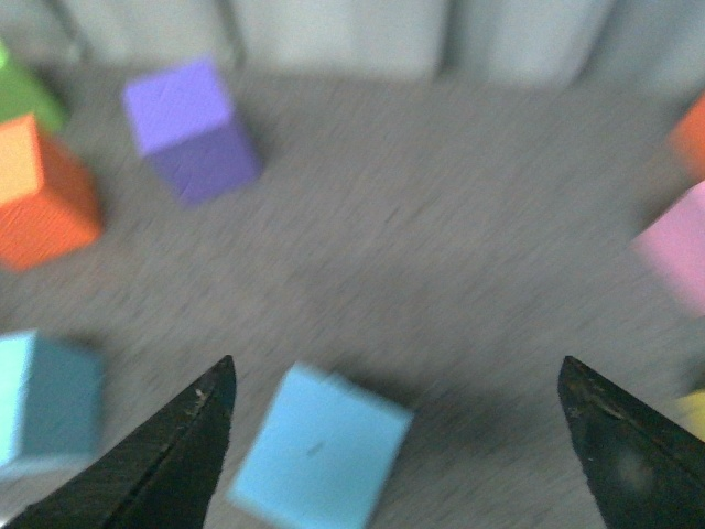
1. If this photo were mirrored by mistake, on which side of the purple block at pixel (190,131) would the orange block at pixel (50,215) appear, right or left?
Right
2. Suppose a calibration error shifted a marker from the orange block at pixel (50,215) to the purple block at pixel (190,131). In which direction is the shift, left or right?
Right
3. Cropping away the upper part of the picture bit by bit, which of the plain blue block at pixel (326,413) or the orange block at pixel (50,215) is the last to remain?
The plain blue block
